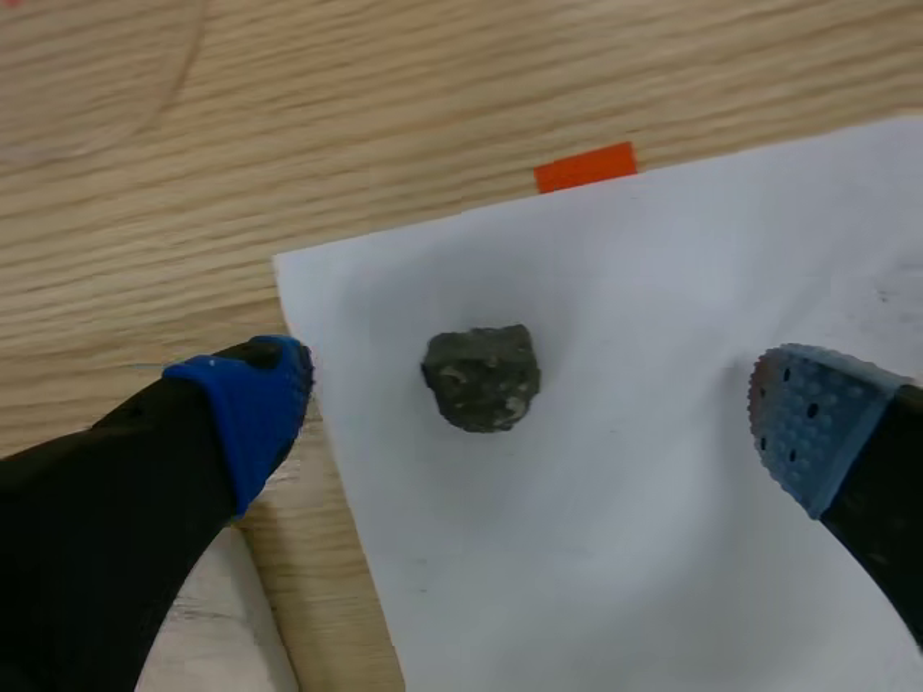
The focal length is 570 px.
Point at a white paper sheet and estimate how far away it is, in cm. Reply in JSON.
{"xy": [610, 544], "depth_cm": 14.1}
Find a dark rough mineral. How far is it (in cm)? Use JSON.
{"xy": [482, 374], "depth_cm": 10.9}
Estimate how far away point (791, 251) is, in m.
0.12
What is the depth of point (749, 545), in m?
0.14
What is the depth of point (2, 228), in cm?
13.2
